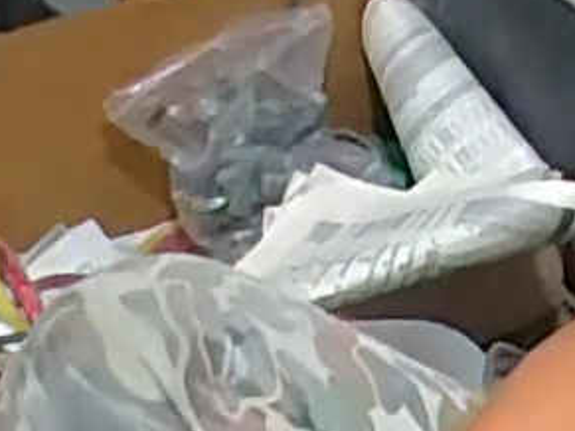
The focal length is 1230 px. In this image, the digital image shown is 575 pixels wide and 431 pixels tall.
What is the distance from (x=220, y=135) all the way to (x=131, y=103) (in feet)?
0.232

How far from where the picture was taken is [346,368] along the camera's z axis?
467 mm

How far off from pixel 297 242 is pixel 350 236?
4.3cm

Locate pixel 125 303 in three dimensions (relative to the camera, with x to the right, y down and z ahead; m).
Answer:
(-0.059, 0.032, 0.462)

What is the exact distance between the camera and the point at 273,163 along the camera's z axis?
3.308 ft

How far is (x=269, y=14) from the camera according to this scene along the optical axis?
976 millimetres

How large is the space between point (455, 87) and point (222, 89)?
18.7 cm

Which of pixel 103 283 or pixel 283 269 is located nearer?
pixel 103 283

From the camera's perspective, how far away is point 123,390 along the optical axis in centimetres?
44.8

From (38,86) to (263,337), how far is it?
52.8 centimetres

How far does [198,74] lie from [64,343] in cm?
52.3

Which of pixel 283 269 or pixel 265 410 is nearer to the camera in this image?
pixel 265 410

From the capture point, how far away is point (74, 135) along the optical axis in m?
1.002

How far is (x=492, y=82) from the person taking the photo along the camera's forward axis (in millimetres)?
1019

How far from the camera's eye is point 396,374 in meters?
0.475

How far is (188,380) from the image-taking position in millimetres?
448

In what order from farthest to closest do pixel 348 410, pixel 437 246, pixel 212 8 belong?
pixel 212 8, pixel 437 246, pixel 348 410

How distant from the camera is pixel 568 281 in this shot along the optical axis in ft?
3.397

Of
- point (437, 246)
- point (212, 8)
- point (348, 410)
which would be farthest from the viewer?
point (212, 8)

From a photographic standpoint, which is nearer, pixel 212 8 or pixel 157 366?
pixel 157 366

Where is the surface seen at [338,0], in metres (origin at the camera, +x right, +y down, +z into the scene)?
(0.042, -0.175, 1.000)

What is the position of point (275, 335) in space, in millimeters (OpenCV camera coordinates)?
(-4, 45, 464)

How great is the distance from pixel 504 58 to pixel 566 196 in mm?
227
